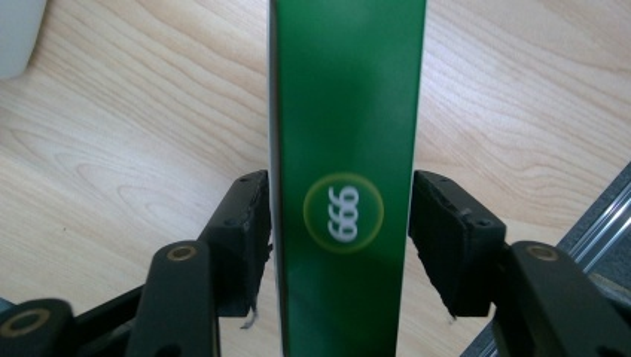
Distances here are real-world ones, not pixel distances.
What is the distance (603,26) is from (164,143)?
0.892ft

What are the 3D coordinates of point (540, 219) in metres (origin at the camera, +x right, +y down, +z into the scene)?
(0.152, 0.027, 0.215)

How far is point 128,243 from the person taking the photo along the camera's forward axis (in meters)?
0.228

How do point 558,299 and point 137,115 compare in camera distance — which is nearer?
point 558,299

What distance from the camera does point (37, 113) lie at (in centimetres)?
20.6

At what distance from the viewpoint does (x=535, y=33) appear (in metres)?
0.186

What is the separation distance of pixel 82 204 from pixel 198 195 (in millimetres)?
83

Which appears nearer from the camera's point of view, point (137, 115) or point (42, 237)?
point (137, 115)

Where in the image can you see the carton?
[346, 89]

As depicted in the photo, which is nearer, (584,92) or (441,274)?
(441,274)

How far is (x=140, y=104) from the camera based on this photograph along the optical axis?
0.202m

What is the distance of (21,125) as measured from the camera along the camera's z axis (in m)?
0.208

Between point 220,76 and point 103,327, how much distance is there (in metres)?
0.164

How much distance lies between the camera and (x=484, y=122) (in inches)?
7.88

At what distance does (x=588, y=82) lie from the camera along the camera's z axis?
192 mm

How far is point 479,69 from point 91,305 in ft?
1.040

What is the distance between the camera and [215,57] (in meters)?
0.194

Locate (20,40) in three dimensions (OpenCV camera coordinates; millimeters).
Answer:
(-165, -78, 181)
